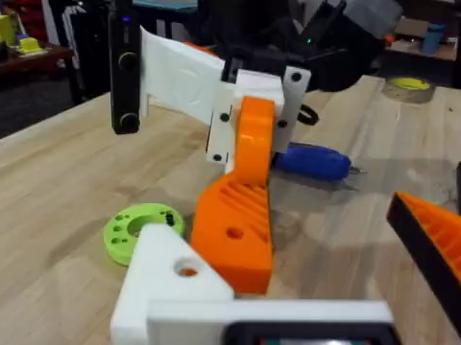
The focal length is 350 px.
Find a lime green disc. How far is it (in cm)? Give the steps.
Position in the image: (144, 214)
Edge pixels: (106, 247), (173, 210)
Size in the image = √((173 − 106)² + (247 − 210)²) = 77 px
Physical size ≈ 8.5 cm
Depth = focal length × physical size / size in the image = 350 × 8.5 / 77 = 38.6 cm
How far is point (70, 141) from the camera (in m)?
0.597
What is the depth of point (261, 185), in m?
0.200
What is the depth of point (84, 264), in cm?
37.1
